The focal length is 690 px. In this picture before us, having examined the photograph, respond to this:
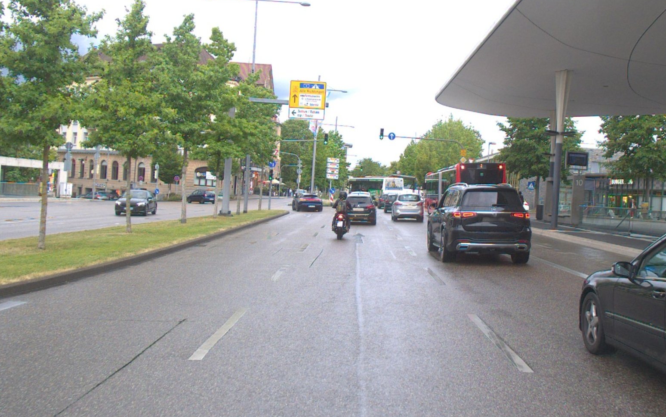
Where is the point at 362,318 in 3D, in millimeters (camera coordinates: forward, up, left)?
(8685, -1313, -372)

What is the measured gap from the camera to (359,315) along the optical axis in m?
8.98

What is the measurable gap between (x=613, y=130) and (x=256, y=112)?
113ft

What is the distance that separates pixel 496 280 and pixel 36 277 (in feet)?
26.1

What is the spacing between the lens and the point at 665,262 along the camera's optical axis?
5.77m

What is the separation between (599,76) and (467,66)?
6.54 m

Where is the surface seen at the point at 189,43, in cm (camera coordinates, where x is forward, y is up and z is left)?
(2702, 609, 555)

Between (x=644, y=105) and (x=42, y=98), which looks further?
(x=644, y=105)

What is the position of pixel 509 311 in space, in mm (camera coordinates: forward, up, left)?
(9420, -1332, -2397)

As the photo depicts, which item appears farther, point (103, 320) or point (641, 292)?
point (103, 320)

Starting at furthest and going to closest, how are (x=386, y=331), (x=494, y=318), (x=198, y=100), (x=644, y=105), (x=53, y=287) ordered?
(x=644, y=105), (x=198, y=100), (x=53, y=287), (x=494, y=318), (x=386, y=331)

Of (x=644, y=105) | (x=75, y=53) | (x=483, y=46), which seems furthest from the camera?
(x=644, y=105)

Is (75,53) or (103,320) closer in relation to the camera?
(103,320)

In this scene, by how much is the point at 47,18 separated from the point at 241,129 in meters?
18.6

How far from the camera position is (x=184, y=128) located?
2698 cm

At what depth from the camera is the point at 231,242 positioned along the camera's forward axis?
2105 centimetres

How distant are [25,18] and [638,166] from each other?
178 feet

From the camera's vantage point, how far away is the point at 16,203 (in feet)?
169

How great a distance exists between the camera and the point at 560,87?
106ft

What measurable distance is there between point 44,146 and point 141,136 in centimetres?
626

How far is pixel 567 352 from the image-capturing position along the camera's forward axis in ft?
23.1

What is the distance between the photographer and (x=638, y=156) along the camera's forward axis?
186 ft

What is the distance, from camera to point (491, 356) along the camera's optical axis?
265 inches
